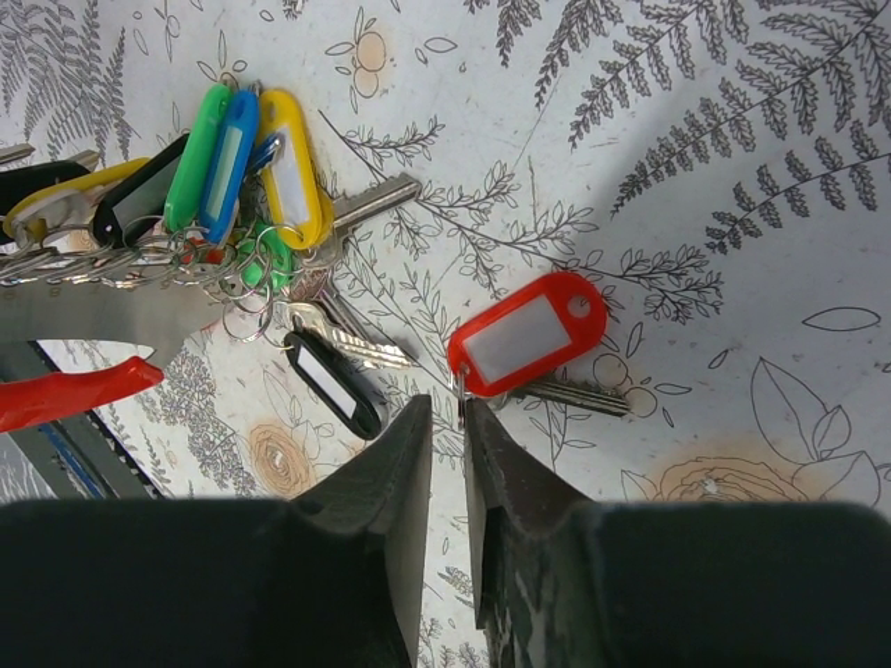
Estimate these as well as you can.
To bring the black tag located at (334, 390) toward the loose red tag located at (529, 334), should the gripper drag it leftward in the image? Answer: no
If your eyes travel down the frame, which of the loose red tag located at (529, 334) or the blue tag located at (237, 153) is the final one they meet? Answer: the loose red tag
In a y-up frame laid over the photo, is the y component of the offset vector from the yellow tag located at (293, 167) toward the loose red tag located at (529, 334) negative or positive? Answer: negative
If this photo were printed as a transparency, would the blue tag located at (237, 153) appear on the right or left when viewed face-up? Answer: left
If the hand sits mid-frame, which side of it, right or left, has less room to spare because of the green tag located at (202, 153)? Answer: left
